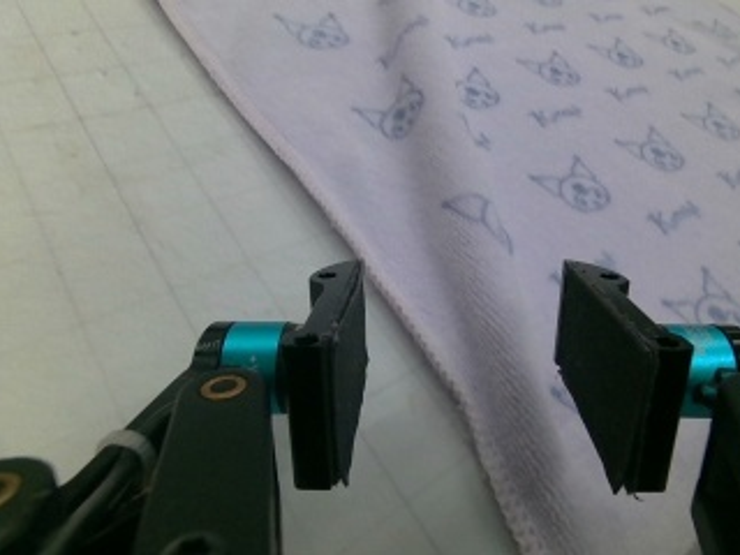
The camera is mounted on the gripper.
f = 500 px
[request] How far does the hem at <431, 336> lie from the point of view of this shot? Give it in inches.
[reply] 5.1
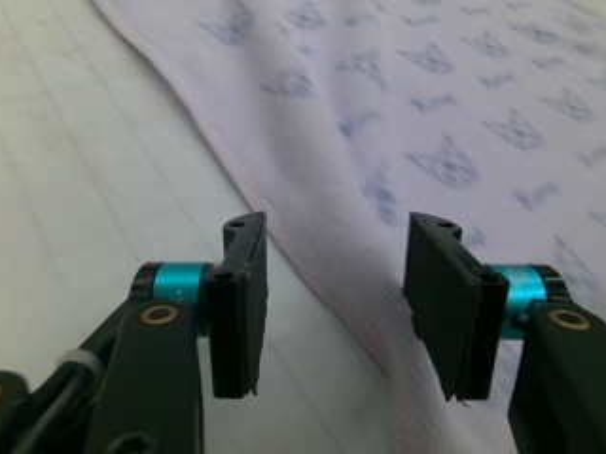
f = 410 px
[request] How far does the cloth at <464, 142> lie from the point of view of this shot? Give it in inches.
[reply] 7.5
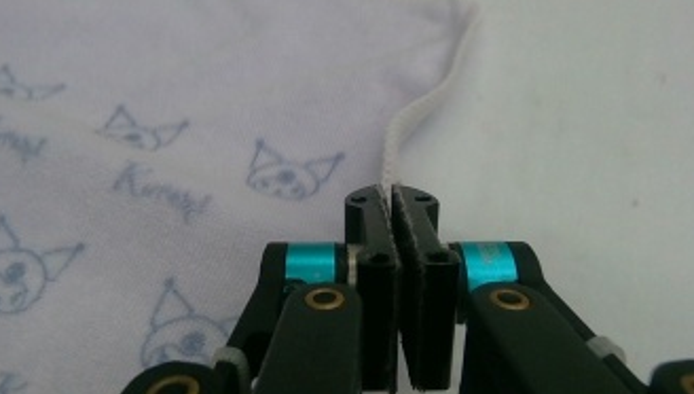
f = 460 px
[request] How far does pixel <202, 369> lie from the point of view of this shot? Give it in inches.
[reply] 2.3
